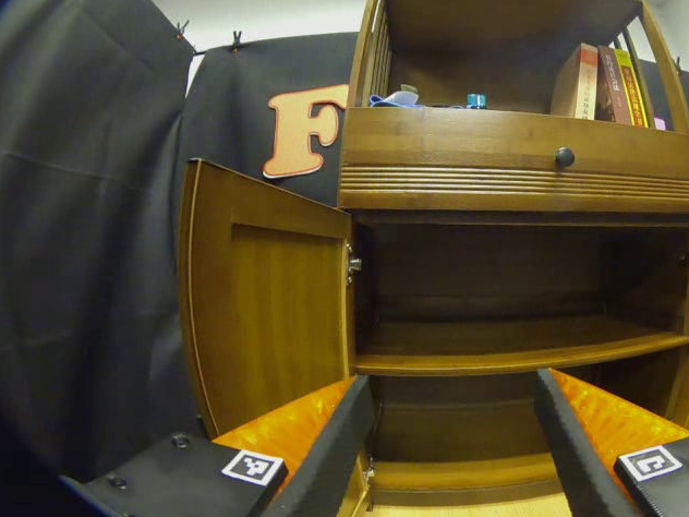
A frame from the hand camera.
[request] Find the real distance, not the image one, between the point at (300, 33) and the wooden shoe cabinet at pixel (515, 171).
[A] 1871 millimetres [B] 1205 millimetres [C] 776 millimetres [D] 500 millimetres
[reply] B
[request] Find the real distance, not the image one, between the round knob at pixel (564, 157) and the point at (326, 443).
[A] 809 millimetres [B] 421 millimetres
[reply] B
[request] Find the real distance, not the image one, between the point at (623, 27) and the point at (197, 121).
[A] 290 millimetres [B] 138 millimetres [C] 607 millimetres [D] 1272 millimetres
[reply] D
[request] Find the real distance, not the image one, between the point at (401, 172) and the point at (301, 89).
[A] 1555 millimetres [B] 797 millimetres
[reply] B
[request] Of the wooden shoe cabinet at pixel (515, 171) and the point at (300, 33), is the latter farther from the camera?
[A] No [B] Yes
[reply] B
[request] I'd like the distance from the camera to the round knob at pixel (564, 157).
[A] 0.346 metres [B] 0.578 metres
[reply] A
